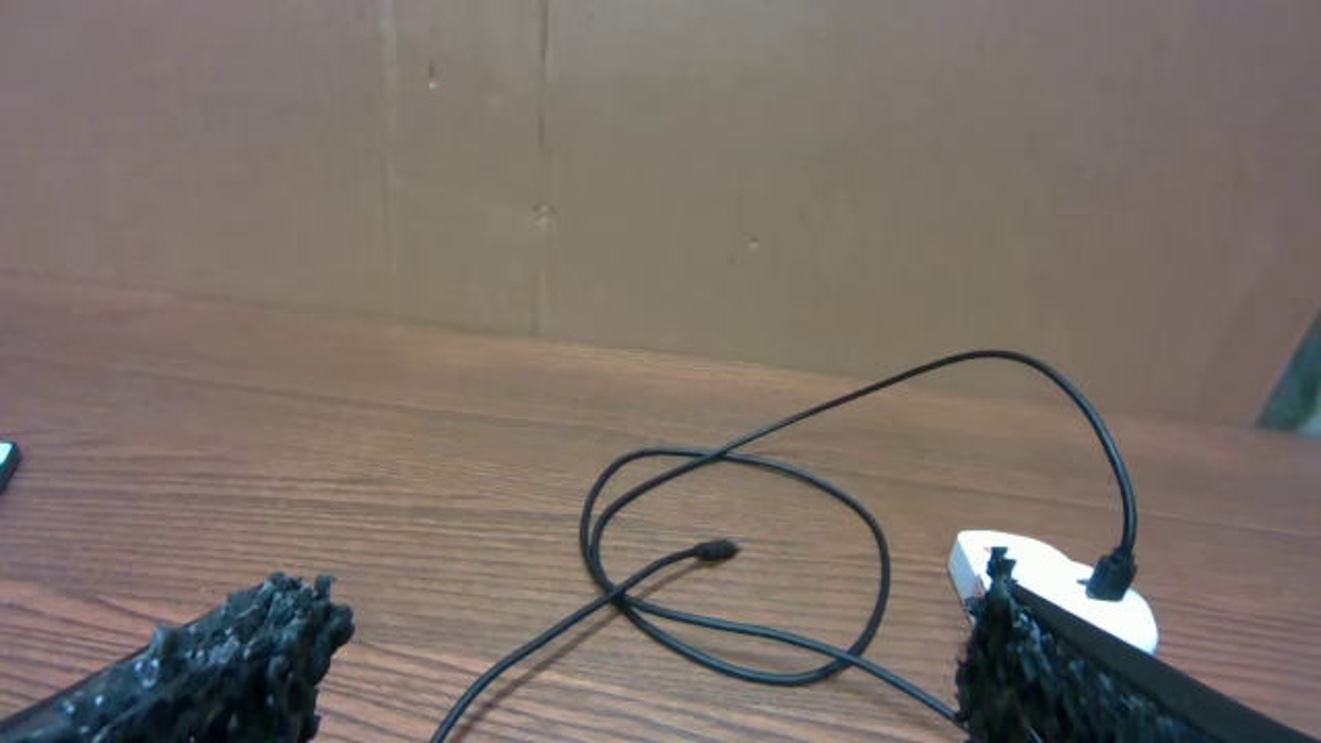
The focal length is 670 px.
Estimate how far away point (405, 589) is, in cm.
34.2
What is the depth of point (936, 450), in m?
0.511
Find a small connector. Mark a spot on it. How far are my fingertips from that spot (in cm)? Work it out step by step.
Where the fingertips would meet: at (653, 614), depth ≈ 9.5 cm
Small connector: at (1117, 568), depth ≈ 28.3 cm
Ahead = object depth - fingertip depth = 28.3 - 9.5 = 18.8 cm
Right of the fingertips ≈ 19.8 cm
Down from the fingertips ≈ 5.1 cm
Total distance = √(ahead² + right² + down²) = √(18.8² + 19.8² + 5.1²) = 27.8 cm
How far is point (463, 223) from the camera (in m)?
0.621
